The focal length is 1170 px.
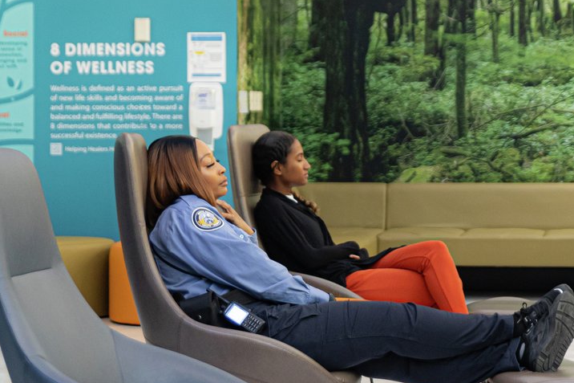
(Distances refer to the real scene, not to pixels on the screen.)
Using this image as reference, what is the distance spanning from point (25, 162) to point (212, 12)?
4.39m

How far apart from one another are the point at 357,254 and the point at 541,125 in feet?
12.0

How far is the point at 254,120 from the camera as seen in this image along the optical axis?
8004mm

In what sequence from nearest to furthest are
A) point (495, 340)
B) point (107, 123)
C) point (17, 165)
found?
point (17, 165) → point (495, 340) → point (107, 123)

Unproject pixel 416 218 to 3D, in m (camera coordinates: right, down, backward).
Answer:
(0.92, 0.20, -8.31)

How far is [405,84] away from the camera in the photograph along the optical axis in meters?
8.60

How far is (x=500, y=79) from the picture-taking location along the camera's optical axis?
27.7 ft

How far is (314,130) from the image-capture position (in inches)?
344

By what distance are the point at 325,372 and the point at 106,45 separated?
4424 millimetres

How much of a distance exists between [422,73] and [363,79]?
44 cm

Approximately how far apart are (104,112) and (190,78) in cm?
61

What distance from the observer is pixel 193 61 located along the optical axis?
751 centimetres

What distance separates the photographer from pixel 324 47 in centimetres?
868

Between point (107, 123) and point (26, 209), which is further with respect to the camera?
point (107, 123)

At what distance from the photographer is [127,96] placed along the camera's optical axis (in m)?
7.61

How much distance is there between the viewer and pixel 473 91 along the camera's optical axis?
8.49m

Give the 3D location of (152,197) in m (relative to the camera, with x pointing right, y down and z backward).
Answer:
(-0.44, 0.02, -3.93)

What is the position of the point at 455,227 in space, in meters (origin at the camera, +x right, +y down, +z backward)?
(1.20, 0.26, -8.24)

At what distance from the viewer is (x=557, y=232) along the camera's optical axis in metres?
7.95

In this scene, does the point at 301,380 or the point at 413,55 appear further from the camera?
the point at 413,55

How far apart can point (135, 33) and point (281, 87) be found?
151 centimetres

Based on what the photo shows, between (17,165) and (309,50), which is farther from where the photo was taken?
(309,50)

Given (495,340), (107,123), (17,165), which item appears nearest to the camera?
(17,165)
